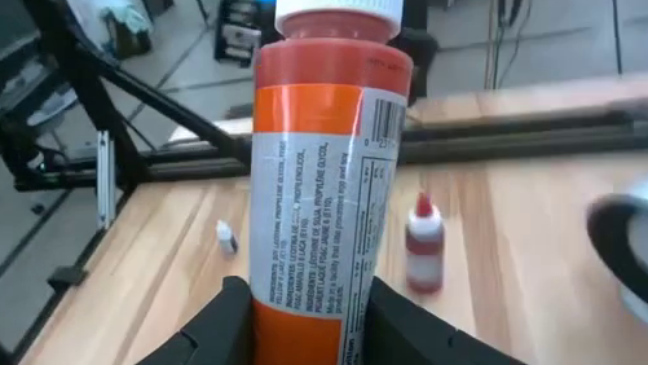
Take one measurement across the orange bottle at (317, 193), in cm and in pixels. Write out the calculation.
Actual span ≈ 2.9 cm
Edges: (251, 192), (388, 196)
Apparent span = √((388 − 251)² + (196 − 192)²) = 137 px
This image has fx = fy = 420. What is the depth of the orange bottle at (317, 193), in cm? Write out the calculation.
Depth = focal length × actual span / apparent span = 420 × 2.9 / 137 = 8.9 cm
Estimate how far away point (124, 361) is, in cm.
45.3
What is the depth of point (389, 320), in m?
0.079
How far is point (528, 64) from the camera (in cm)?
232.3
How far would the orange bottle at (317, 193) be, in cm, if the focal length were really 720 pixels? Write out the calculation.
Depth = focal length × actual span / apparent span = 720 × 2.9 / 137 = 15.2 cm
